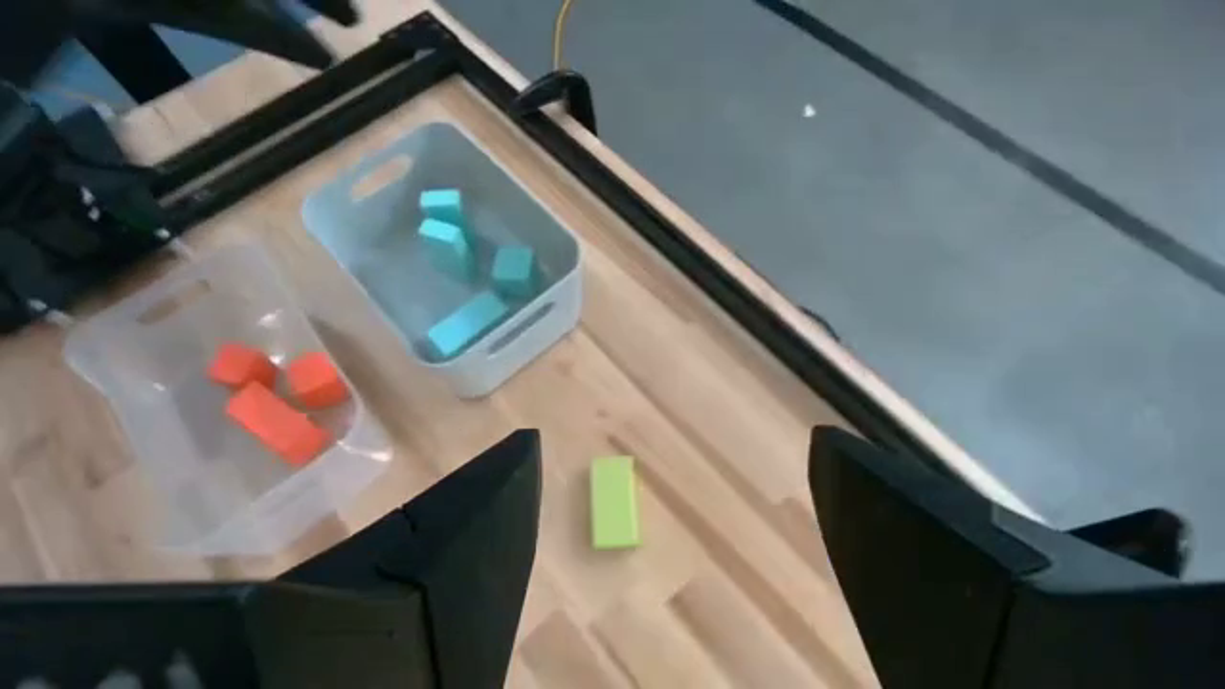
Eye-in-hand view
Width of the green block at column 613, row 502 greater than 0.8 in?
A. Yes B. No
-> A
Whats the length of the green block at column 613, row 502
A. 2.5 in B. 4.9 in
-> A
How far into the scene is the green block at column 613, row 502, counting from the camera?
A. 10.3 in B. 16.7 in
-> B
